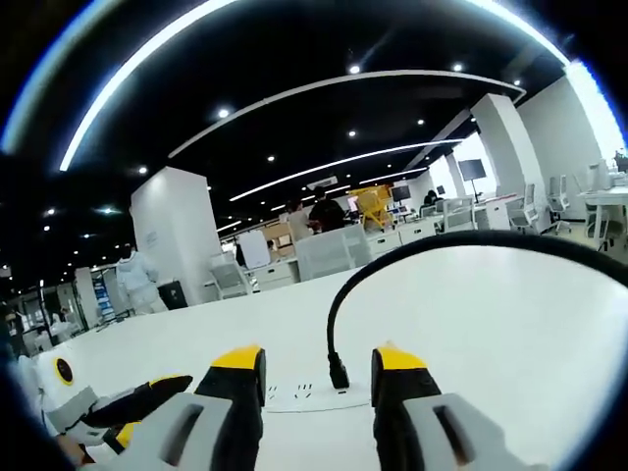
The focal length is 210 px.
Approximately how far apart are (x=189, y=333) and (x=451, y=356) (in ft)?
1.984

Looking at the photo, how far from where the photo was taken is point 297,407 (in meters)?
0.162

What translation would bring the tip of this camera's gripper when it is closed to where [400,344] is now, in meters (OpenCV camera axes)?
(0.093, 0.064, 0.097)

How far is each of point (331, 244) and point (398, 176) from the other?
4890mm

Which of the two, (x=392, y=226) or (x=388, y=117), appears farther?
(x=388, y=117)

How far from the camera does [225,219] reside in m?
4.867

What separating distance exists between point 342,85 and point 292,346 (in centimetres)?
325.8

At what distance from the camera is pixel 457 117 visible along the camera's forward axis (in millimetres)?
3200

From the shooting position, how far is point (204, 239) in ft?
9.399

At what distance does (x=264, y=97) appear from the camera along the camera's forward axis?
220.6 centimetres

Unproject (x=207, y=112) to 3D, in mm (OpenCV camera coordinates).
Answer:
(-1501, -1877, 2074)

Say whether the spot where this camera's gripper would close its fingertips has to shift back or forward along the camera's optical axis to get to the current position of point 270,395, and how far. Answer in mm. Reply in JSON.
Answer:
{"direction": "forward", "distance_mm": 60}

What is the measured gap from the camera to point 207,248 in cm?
287.1

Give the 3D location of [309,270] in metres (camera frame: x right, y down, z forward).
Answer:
(-0.048, 0.129, 1.274)

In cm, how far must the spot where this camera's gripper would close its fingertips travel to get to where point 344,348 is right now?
15.5

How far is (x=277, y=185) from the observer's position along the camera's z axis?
493.6cm

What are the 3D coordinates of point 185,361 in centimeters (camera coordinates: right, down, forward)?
(-25.5, 21.8, 29.9)

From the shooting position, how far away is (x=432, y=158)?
4778 mm

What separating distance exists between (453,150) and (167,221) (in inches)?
279.86

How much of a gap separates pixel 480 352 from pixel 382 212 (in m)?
2.351

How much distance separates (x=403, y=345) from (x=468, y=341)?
0.082m

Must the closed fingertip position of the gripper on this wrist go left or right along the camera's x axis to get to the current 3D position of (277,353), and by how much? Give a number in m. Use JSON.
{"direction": "left", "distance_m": 0.074}

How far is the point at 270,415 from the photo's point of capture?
0.509 feet

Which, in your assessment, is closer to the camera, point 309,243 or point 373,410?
point 373,410

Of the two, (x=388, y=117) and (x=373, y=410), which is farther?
(x=388, y=117)

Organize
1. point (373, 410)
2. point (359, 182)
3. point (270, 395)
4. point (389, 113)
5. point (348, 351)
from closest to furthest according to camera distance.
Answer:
1. point (373, 410)
2. point (270, 395)
3. point (348, 351)
4. point (389, 113)
5. point (359, 182)

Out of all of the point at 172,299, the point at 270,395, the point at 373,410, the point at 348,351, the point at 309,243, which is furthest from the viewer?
the point at 172,299
